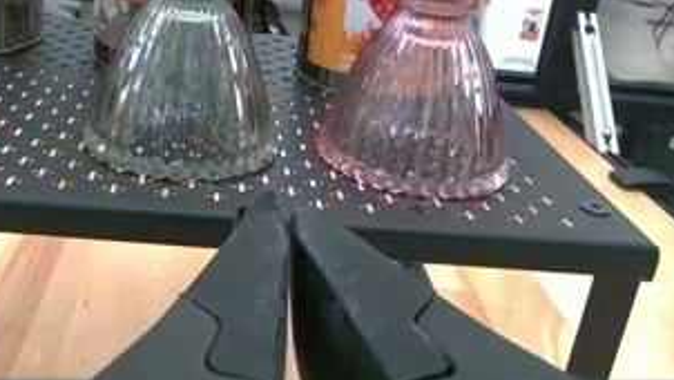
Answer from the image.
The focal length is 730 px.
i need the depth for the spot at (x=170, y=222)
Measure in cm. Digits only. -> 20.8
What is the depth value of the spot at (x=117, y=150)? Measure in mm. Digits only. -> 226
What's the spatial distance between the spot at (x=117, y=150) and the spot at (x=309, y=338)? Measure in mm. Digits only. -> 152
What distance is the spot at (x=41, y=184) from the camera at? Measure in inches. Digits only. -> 8.3
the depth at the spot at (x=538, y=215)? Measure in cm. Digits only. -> 24.3
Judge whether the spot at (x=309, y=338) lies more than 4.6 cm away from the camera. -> yep
